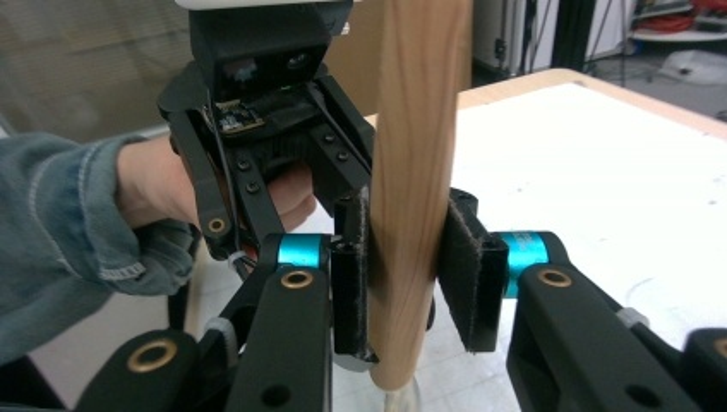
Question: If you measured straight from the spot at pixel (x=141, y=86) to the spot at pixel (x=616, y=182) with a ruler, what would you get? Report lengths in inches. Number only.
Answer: 101.8

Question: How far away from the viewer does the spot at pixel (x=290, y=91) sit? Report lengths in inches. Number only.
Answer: 6.1

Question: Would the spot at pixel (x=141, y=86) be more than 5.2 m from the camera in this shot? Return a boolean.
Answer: False

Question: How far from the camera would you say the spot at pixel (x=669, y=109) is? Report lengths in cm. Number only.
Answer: 44.7

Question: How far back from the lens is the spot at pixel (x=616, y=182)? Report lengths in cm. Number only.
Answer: 33.4

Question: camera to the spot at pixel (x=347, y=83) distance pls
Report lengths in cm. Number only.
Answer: 178.7

